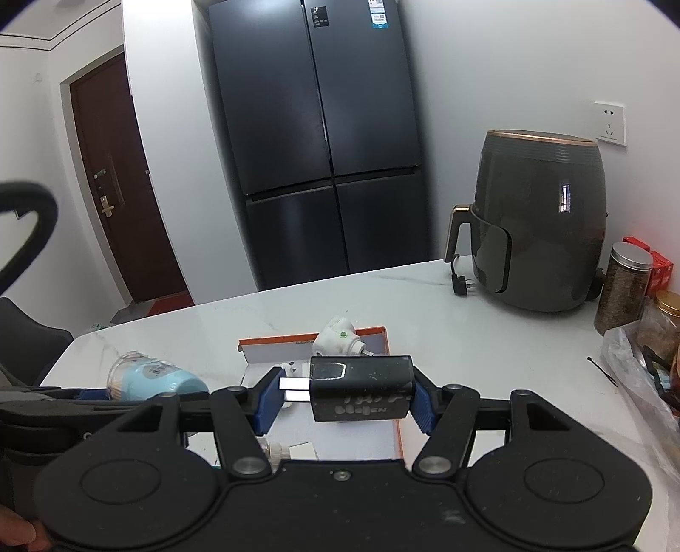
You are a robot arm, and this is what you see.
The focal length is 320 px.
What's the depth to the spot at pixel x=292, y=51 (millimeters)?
approximately 1016 mm

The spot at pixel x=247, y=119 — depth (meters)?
approximately 1.15 m

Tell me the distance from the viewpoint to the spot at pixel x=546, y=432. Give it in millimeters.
approximately 60 mm

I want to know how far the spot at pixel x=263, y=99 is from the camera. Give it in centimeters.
approximately 111 cm

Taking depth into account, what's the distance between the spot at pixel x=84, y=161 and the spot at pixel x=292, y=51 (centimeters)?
approximately 199 cm

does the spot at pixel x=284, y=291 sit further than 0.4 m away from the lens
yes

